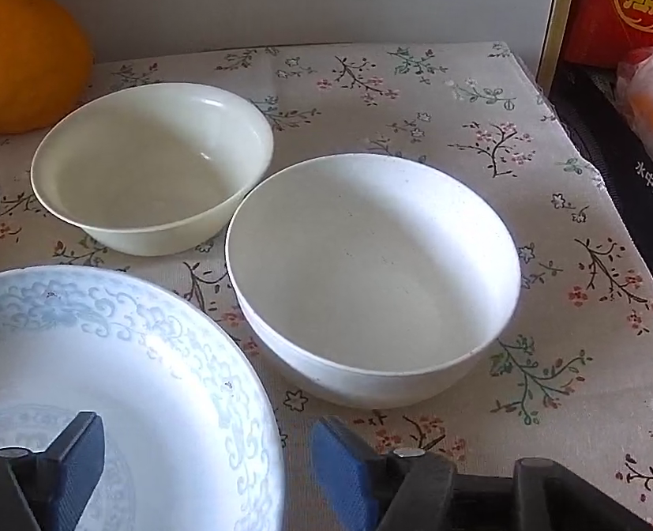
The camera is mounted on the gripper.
I'd like to know how much farther pixel [320, 74] is than pixel [247, 227] from where the camera is. In cm, please. Answer: With pixel [247, 227] set to zero depth, pixel [320, 74] sits at 16.0 centimetres.
I'd like to know how much farther pixel [533, 181] is than pixel [242, 321] from where the camera is. In cm, please. Answer: With pixel [242, 321] set to zero depth, pixel [533, 181] sits at 7.0 centimetres.
I'd like to know how much farther pixel [318, 237] is than pixel [402, 406] from where the camera is. In cm, please. Answer: With pixel [402, 406] set to zero depth, pixel [318, 237] sits at 4.9 centimetres.
